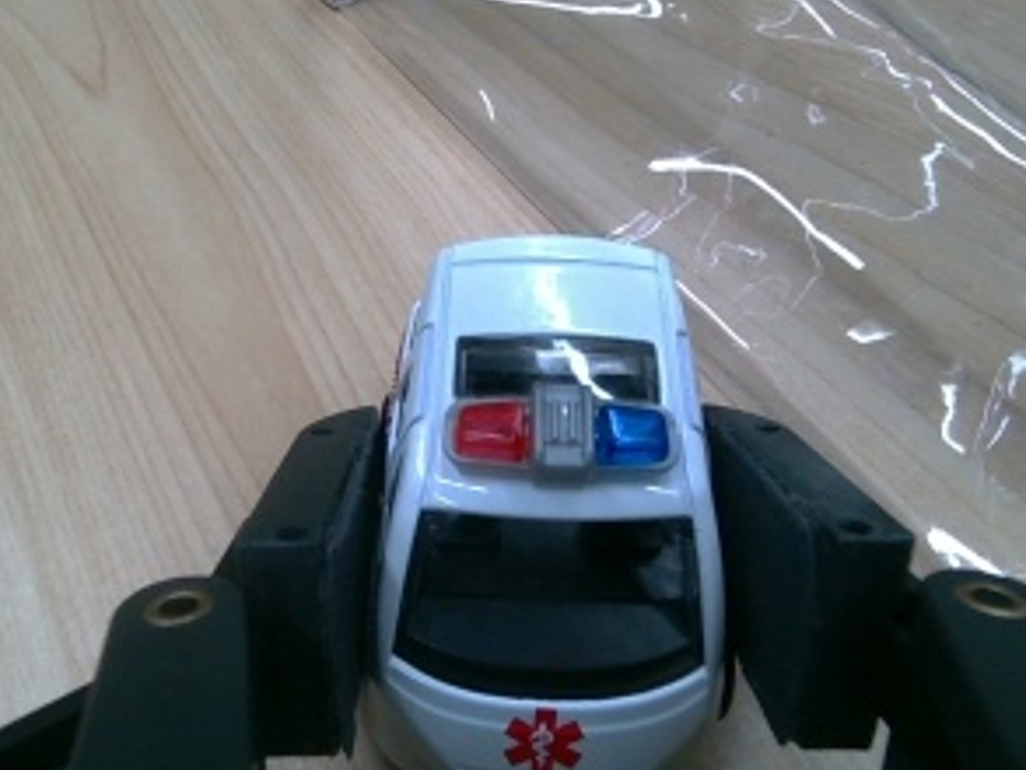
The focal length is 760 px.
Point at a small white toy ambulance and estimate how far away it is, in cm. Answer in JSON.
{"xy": [544, 687], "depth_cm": 7.3}
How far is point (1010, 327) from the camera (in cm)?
13.2
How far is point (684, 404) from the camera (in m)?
0.081
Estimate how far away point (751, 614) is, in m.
0.078
